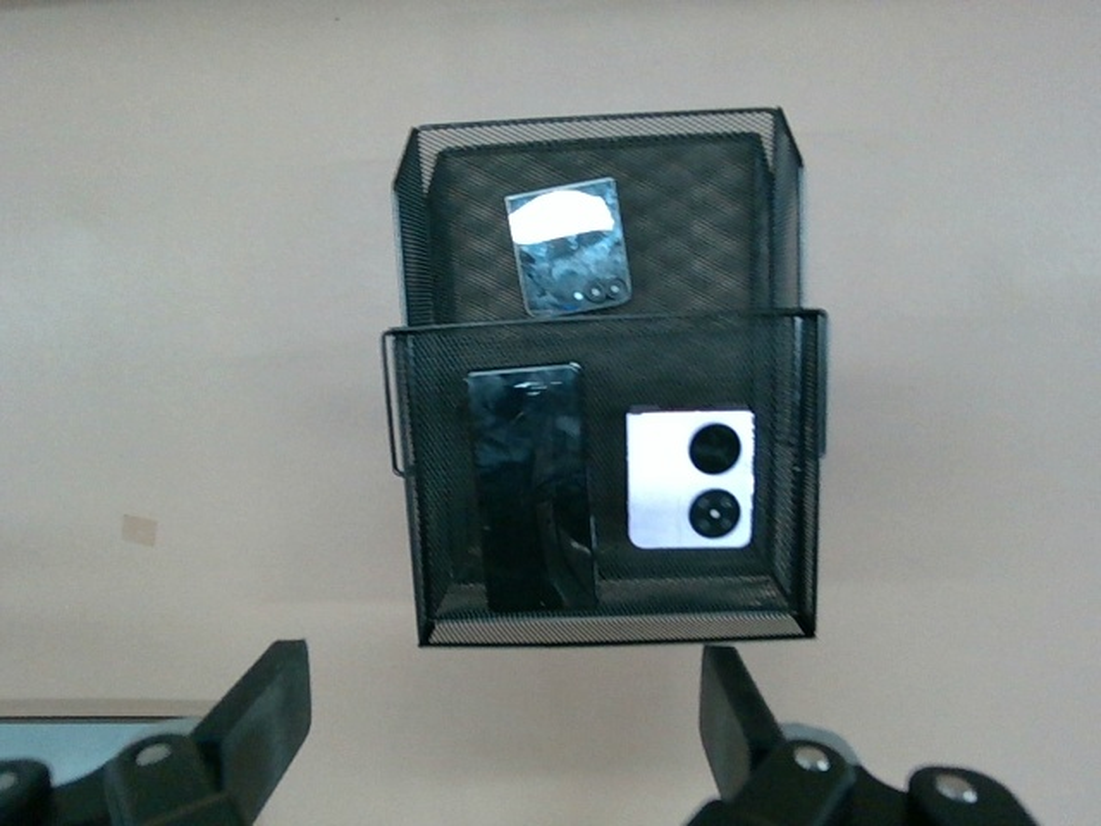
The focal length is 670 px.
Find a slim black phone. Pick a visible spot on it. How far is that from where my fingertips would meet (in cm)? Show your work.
Where the fingertips would meet: pixel (511, 658), depth ≈ 16.4 cm
Slim black phone: pixel (525, 408), depth ≈ 40.6 cm
Ahead = object depth - fingertip depth = 40.6 - 16.4 = 24.2 cm
Right of the fingertips ≈ -0.7 cm
Down from the fingertips ≈ -6.4 cm
Distance = √(ahead² + right² + down²) = √(24.2² + (-0.7)² + (-6.4)²) = 25.0 cm
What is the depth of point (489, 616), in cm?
43.6
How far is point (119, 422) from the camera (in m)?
0.559
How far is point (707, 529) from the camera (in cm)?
40.4
